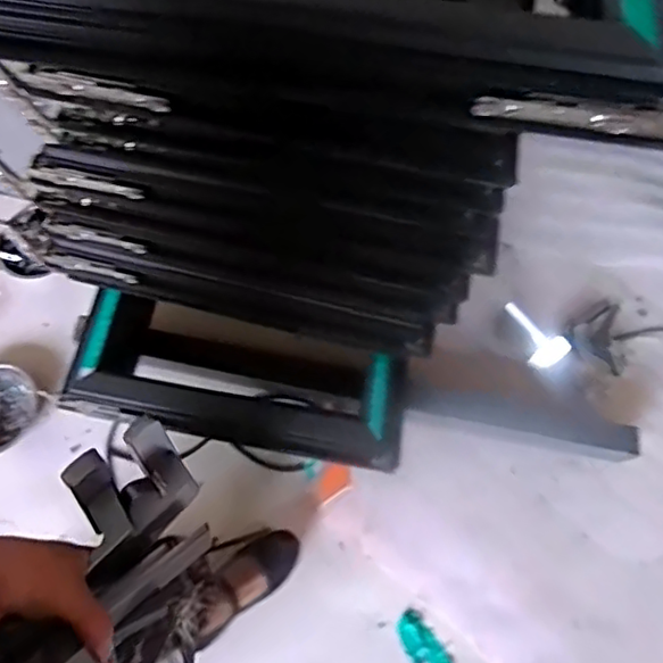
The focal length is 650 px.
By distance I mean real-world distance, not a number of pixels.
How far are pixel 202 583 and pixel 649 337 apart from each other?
109.1 cm

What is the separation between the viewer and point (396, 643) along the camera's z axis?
134.5 cm

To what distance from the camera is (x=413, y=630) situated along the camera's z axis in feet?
4.42

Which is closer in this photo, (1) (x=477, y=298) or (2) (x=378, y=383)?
(2) (x=378, y=383)

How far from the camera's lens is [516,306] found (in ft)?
4.88

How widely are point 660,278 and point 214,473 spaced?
113.8 cm

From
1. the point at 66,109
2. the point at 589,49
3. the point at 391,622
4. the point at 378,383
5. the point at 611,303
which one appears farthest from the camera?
the point at 611,303

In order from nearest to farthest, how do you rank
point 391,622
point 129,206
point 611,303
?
point 129,206 → point 391,622 → point 611,303

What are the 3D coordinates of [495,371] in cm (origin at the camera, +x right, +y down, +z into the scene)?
(33.1, 5.9, 139.6)

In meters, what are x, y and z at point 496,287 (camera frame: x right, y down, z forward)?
(0.371, -0.120, 1.503)

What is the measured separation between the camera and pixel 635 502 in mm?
1444

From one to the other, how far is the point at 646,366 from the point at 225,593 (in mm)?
1007

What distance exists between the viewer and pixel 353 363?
142.3 centimetres

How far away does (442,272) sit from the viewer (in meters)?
0.81

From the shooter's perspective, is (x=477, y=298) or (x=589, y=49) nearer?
(x=589, y=49)

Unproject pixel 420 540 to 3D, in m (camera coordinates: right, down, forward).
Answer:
(0.162, 0.365, 1.355)

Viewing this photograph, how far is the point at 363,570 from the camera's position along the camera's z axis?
1352 mm

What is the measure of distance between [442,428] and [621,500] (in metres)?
0.40

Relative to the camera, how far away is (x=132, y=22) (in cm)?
42.7

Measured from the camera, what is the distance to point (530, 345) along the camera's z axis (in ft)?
4.79

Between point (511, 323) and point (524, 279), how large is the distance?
0.16 meters

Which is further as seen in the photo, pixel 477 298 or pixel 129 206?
pixel 477 298

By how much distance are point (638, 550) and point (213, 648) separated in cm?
82.6
